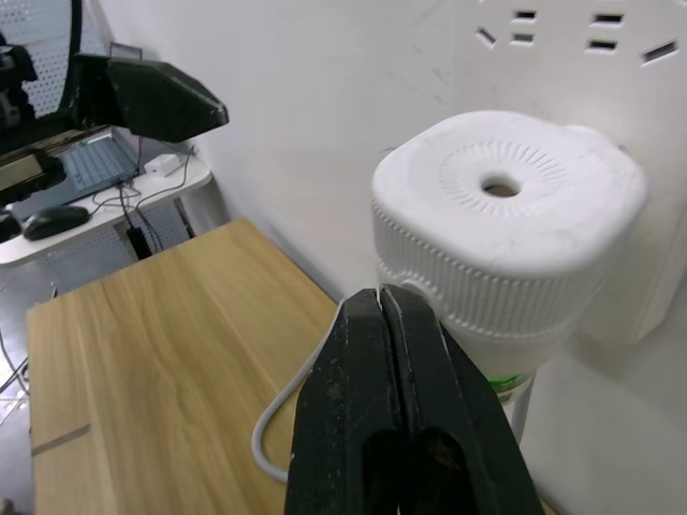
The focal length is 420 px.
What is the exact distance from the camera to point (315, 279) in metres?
0.636

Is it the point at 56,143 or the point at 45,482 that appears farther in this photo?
the point at 45,482

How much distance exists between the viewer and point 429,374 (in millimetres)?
65

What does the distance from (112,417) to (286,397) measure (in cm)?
17.7

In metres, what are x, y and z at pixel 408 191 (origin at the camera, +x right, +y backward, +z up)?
(0.015, -0.094, 0.015)

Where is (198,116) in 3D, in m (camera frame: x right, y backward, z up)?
(-0.053, -0.152, 0.052)

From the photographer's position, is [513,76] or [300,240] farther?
[300,240]

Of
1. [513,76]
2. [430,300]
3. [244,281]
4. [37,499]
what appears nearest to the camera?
[430,300]

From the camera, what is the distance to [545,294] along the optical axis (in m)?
0.079

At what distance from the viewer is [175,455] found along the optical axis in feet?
1.208

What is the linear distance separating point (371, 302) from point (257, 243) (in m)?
0.562

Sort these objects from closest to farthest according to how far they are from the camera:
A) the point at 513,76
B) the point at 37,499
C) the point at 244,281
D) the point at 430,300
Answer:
1. the point at 430,300
2. the point at 513,76
3. the point at 37,499
4. the point at 244,281

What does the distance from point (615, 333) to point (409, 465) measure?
0.122 metres

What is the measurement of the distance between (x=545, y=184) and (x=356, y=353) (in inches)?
2.32

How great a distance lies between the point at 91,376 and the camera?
1.509 ft

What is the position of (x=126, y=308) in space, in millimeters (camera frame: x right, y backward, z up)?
(-285, -547, -67)

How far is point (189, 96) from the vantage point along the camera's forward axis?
0.489 feet

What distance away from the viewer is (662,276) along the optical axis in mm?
128

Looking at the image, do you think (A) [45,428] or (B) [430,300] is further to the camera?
(A) [45,428]

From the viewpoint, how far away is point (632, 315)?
139 millimetres

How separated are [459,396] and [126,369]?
486mm

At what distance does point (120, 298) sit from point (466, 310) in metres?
0.583

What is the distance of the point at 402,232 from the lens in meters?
0.091
